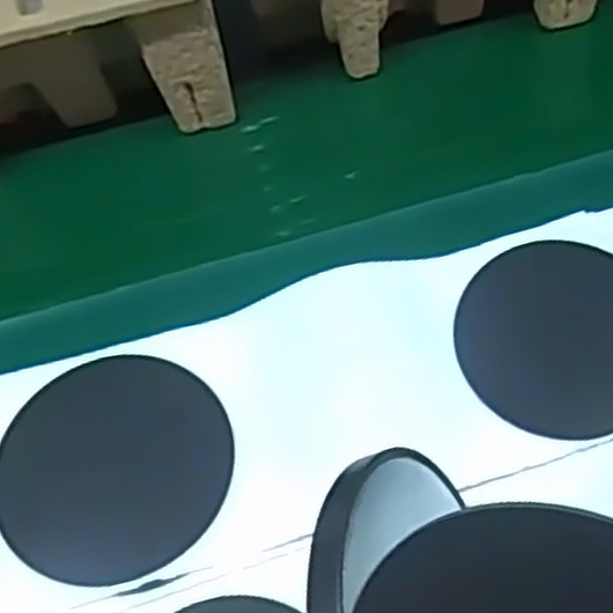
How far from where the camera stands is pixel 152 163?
55.2cm

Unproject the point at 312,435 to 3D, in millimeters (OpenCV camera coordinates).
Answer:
(4, 54, 370)

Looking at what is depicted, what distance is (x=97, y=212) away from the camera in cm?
57.3

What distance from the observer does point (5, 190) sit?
0.57 m

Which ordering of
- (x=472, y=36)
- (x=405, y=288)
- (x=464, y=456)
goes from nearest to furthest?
(x=464, y=456) < (x=405, y=288) < (x=472, y=36)

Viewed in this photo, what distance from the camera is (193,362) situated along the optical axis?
389 millimetres

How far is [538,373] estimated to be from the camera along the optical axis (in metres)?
0.37

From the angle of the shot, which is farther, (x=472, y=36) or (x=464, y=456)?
(x=472, y=36)

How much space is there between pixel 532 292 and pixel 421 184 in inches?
7.79

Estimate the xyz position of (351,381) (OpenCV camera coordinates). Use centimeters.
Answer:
(2.1, 3.3, 38.0)

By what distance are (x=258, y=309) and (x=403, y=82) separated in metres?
0.22

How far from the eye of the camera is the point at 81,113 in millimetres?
529

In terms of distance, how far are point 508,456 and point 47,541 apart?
185 millimetres

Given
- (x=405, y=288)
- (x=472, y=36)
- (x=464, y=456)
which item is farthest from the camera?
(x=472, y=36)

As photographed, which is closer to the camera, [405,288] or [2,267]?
[405,288]

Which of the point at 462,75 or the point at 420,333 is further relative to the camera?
the point at 462,75

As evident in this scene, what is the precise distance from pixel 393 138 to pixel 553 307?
0.21 metres

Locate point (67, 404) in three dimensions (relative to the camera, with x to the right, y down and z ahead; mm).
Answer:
(-98, 42, 391)

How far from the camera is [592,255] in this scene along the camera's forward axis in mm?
397

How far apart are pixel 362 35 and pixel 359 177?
0.306 feet

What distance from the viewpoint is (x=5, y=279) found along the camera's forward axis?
0.60 meters

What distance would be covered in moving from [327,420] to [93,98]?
0.843 ft

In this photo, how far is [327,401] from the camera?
37.7 cm
